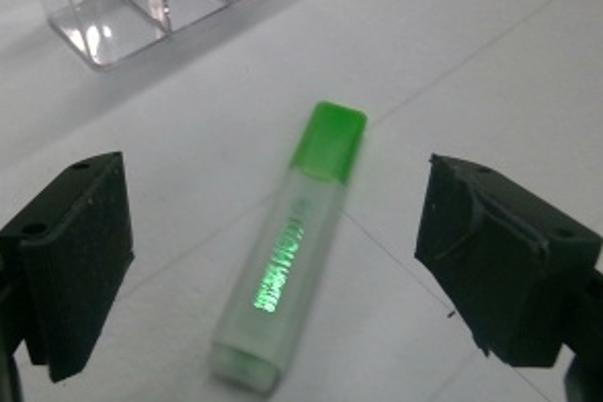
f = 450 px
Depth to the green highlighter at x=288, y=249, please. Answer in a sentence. The z-distance from the camera to the green highlighter at x=288, y=249 is 0.158 metres.
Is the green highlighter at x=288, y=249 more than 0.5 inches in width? Yes.
